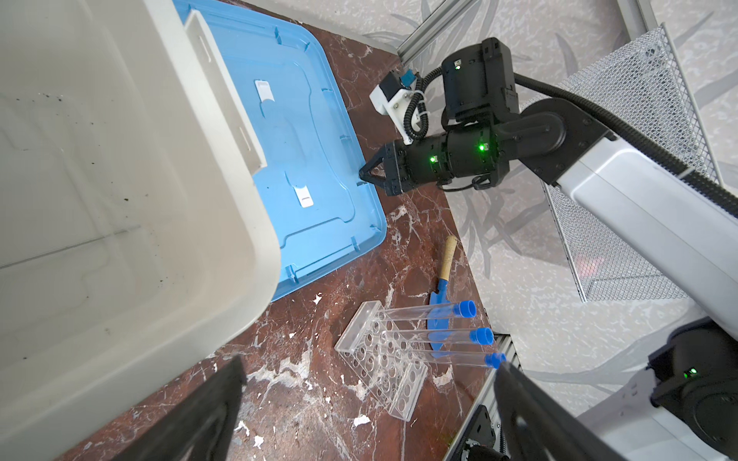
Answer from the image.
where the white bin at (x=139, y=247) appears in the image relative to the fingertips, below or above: above
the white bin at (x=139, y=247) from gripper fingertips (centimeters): 24.0
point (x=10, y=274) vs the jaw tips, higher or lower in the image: higher
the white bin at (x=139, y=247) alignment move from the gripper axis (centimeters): left by 19.6 / down by 2.6
